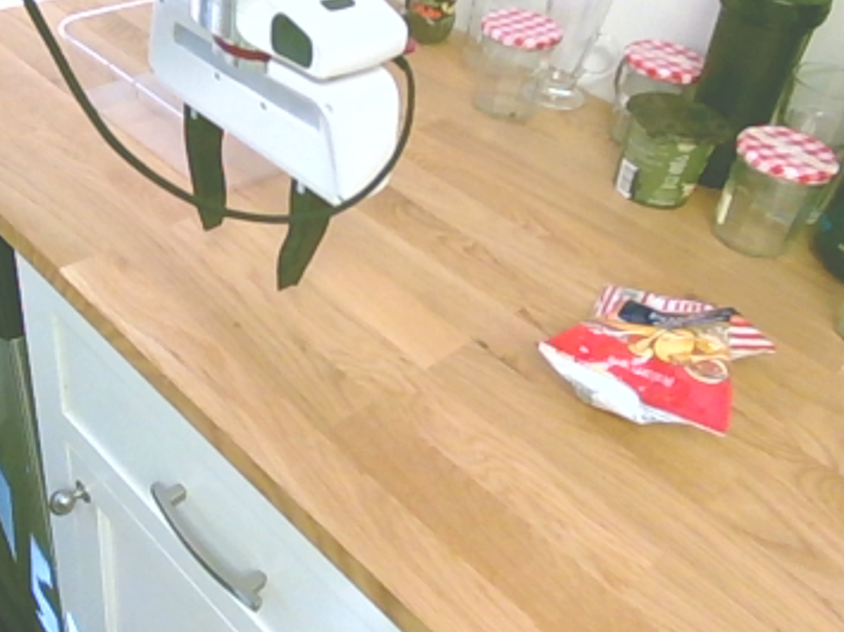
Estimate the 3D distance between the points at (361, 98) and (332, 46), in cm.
3.6
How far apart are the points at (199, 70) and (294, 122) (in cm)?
9.2
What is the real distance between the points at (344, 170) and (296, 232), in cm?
8.2
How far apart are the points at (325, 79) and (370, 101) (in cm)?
2.8
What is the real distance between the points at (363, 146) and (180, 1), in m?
0.165
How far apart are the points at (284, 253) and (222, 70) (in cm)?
12.3
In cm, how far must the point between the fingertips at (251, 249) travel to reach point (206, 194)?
5.0
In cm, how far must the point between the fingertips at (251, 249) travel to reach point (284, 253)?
5.3
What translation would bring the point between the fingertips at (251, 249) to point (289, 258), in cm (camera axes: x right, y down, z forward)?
2.9, 0.8, -4.9
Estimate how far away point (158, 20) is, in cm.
60.4
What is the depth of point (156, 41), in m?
0.615
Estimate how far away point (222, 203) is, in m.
0.667
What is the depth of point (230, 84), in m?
0.571
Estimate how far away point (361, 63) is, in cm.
49.2
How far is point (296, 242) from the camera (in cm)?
59.0
